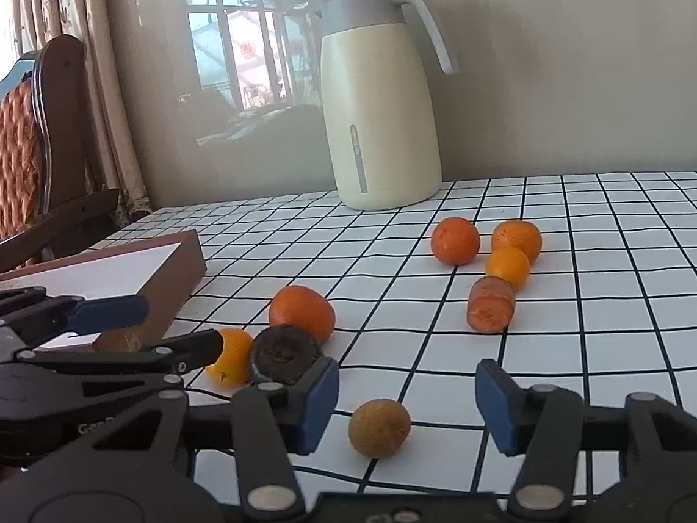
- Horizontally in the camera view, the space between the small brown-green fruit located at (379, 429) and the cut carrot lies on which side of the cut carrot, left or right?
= left
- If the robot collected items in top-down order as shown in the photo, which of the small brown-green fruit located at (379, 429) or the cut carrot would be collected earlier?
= the cut carrot
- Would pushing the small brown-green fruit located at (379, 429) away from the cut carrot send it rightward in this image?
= no
